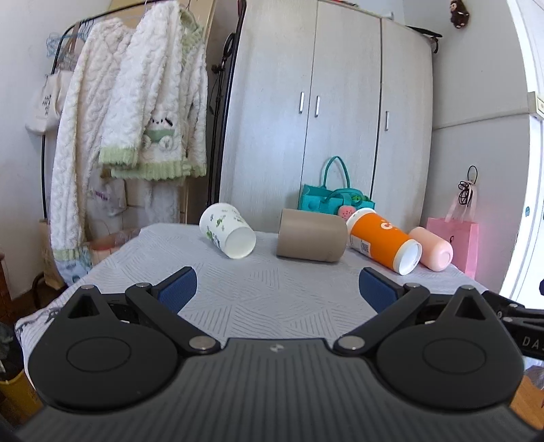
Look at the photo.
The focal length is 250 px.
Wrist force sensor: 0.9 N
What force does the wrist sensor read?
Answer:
0.9 N
Report the depth value at the point @ (310,235). (in millimeters)
Answer:
roughly 371 millimetres
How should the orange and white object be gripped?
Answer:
Gently, around its middle
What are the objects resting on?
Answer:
They are on a flat, grey covered surface.
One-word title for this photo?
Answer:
Bedroom
